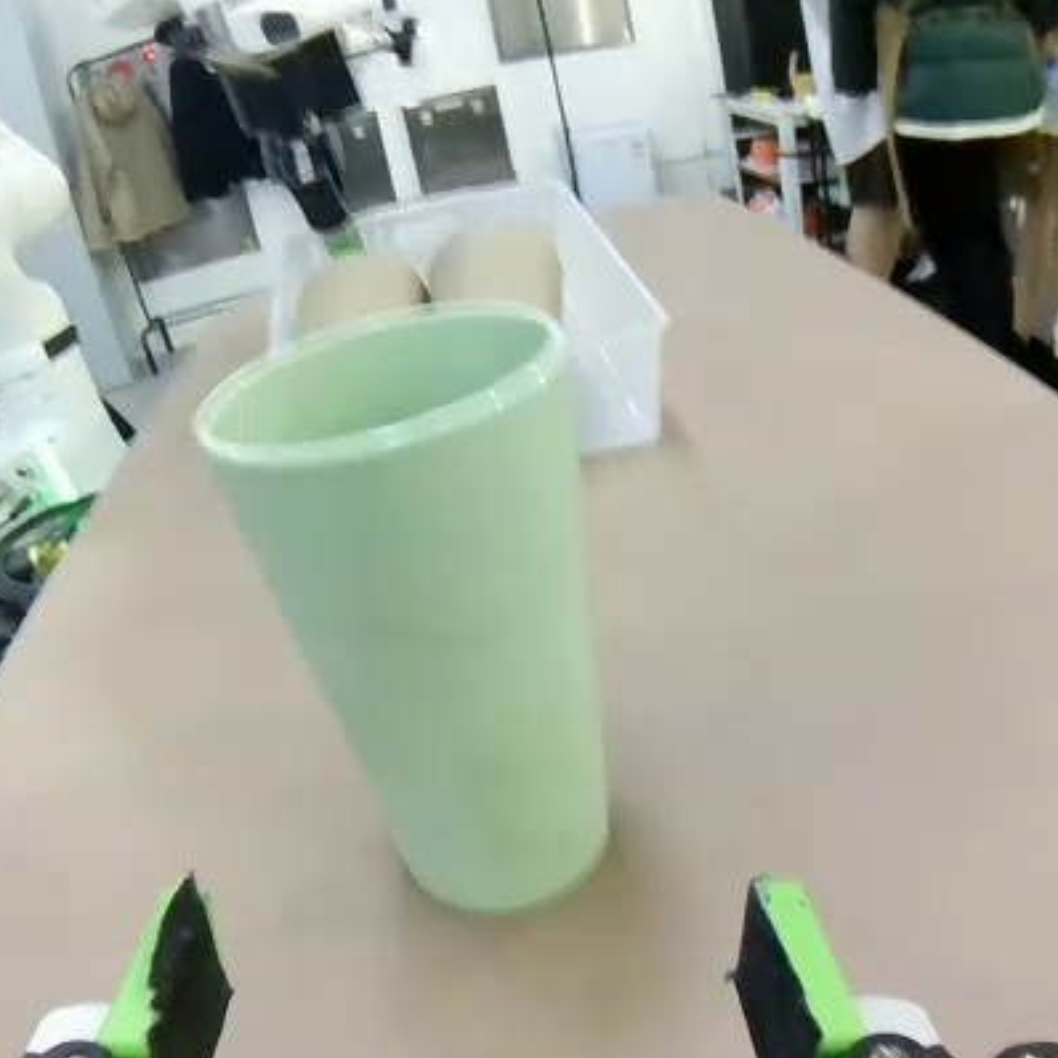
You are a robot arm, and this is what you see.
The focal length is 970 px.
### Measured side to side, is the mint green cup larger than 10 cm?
no

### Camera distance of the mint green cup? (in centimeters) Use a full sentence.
From the lens, the mint green cup is about 20 cm away.

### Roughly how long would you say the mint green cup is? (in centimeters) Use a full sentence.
The length of the mint green cup is about 17 cm.

